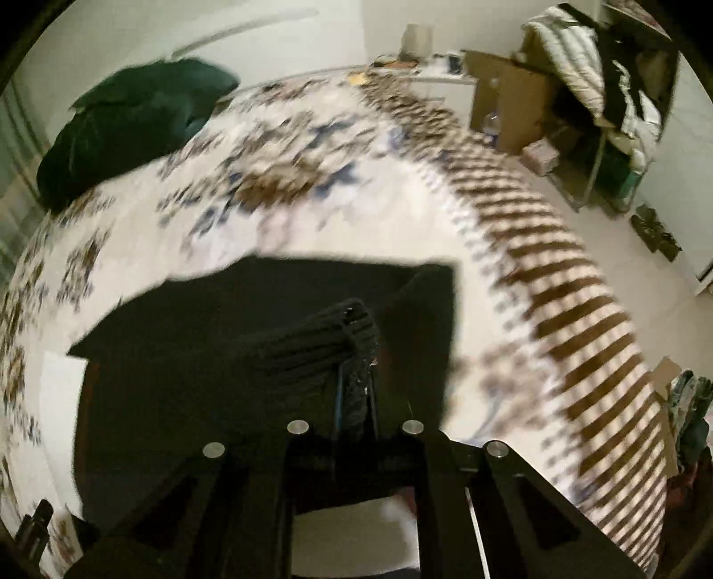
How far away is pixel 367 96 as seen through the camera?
668mm

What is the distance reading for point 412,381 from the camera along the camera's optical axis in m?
0.199

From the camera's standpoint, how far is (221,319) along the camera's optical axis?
26.5 cm

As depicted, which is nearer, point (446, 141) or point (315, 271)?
point (315, 271)

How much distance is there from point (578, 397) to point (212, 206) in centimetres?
58.5

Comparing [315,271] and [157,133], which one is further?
[157,133]

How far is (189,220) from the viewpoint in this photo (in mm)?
398

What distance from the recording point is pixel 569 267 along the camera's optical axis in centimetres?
28.0

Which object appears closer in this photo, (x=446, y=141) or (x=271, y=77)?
(x=446, y=141)

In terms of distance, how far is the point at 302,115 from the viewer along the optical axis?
60.5 centimetres

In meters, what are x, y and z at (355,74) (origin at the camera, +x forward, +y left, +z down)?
(0.907, -0.002, -1.016)

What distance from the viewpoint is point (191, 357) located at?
0.235 metres

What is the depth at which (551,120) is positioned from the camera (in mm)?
1181

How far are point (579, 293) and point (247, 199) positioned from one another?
503 millimetres

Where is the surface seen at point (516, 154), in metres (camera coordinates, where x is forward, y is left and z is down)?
(1.413, -1.086, -0.997)

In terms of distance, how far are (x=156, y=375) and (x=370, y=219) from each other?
31.8 cm

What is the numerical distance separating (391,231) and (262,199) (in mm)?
216

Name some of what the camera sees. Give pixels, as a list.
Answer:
- loaded clothes rack (614, 93)
